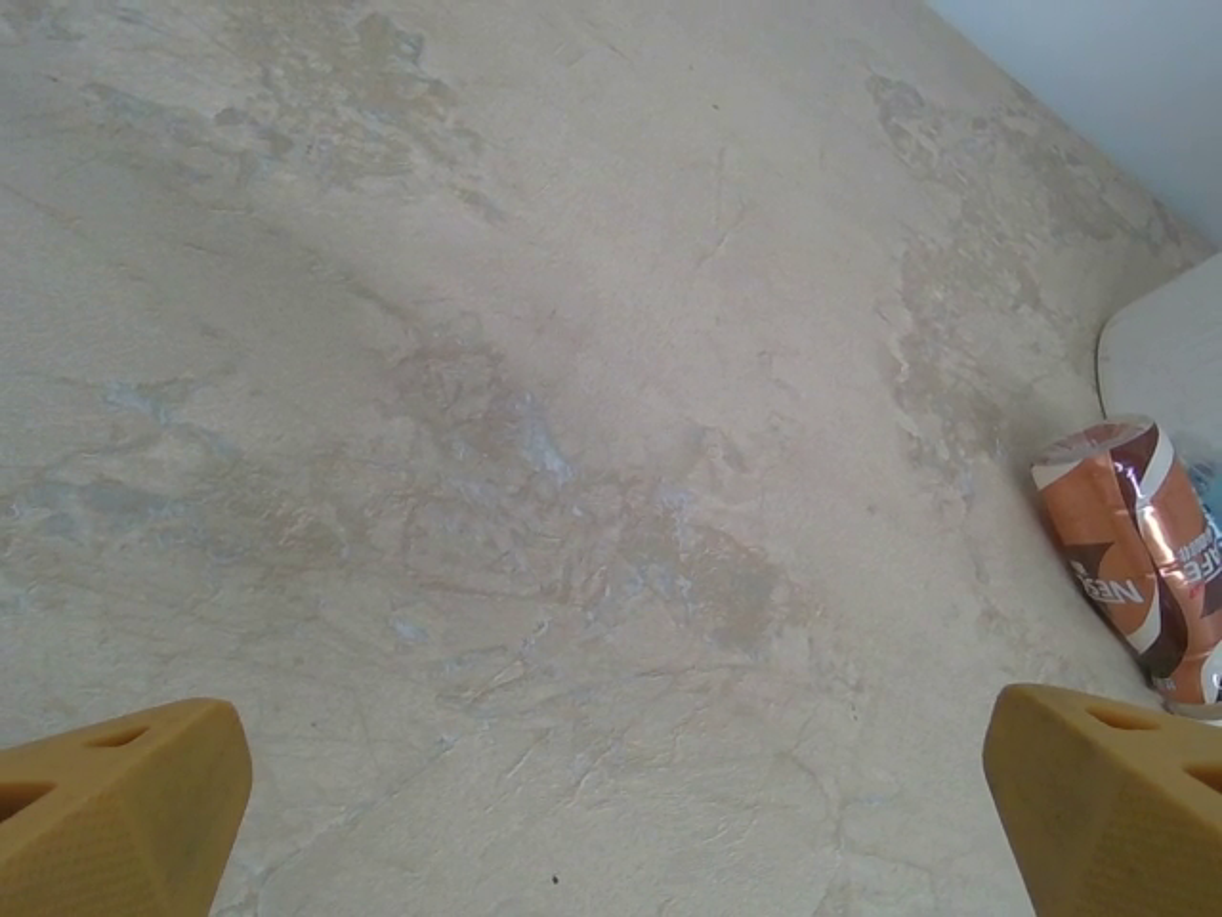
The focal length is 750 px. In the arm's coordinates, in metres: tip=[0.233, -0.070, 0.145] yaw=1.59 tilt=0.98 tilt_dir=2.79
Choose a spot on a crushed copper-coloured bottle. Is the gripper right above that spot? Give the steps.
Crushed copper-coloured bottle: pixel (1138, 539)
Where the gripper would land: (372, 761)
Offset right in the image ≈ 0.318 m
Offset up in the image ≈ 0.100 m
Image right, in the arm's axes = (cos(yaw), sin(yaw)) = (cos(1.59), sin(1.59)) = (-0.019, 1.000)
Image up, in the arm's axes = (-sin(yaw), cos(yaw)) = (-1.000, -0.019)
Move = offset right × image right + offset up × image up = 0.318 × (-0.019, 1.000) + 0.100 × (-1.000, -0.019) = (-0.106, 0.316) m
Goal = tip + move = (0.233, -0.070) + (-0.106, 0.316) = (0.127, 0.246) m
Distance to move = √((-0.106)² + 0.316²) = 0.333 m
Lined up (within 0.02 m)? 0.333 ≥ 0.02, so no
